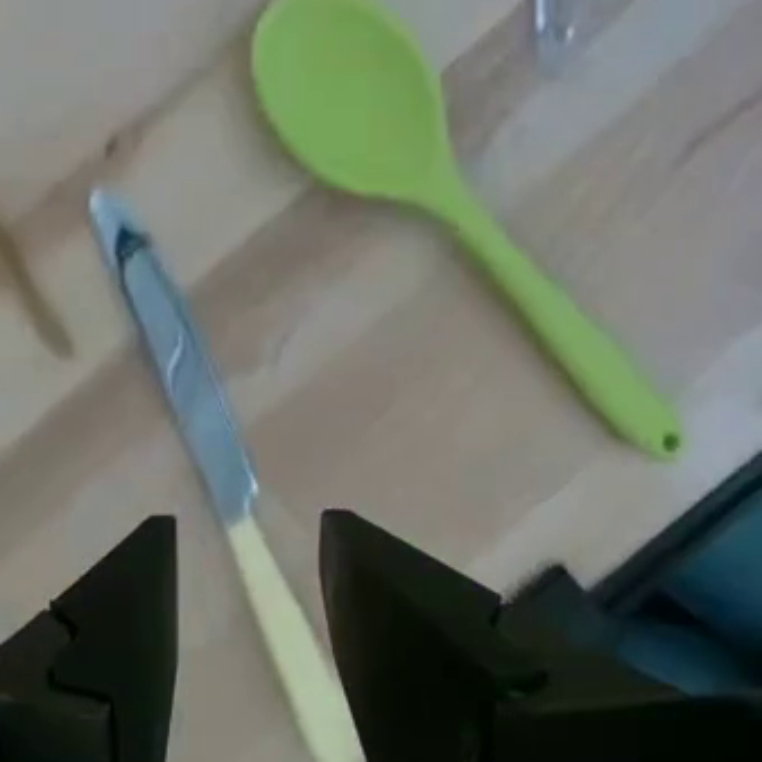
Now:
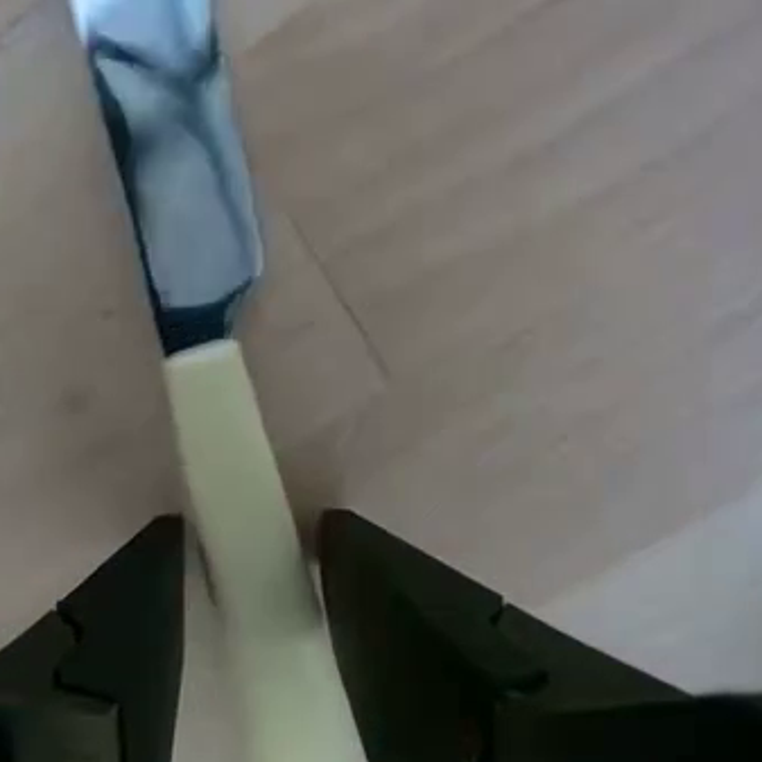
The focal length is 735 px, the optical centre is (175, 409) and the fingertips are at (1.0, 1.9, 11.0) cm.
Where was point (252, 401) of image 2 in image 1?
[274, 564]
